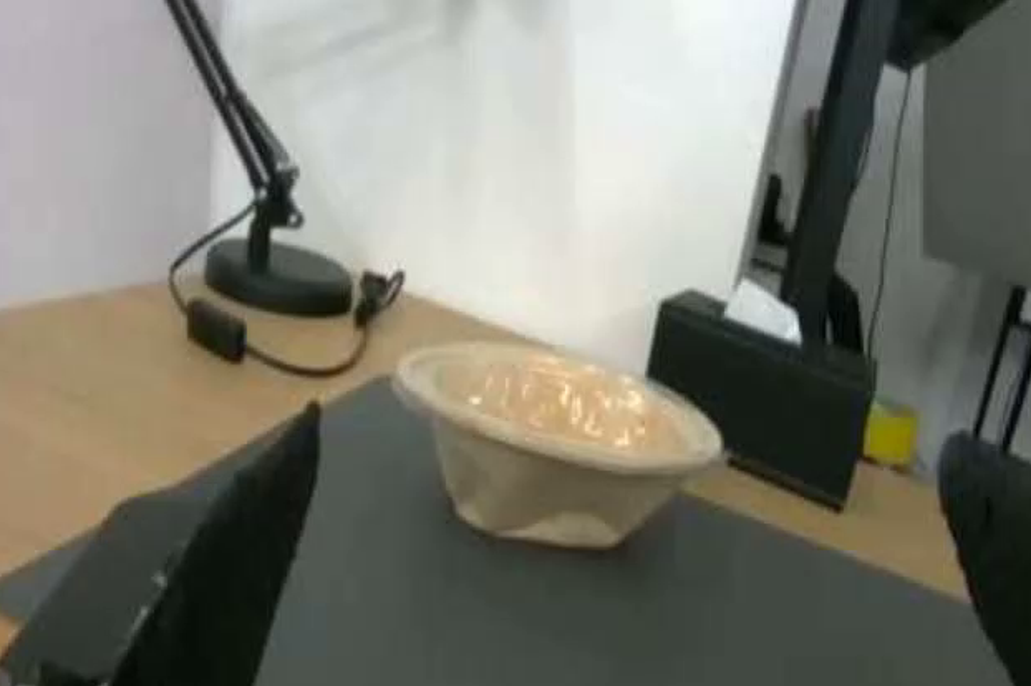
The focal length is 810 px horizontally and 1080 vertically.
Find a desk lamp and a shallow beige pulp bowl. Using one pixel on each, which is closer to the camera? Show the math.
Desk lamp: at (275, 277), depth ≈ 78.6 cm
Shallow beige pulp bowl: at (562, 451), depth ≈ 45.4 cm
Compare the depths: 45.4 < 78.6
Closer: shallow beige pulp bowl
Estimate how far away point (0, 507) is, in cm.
42.1
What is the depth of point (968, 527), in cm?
11.7
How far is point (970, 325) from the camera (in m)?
2.83
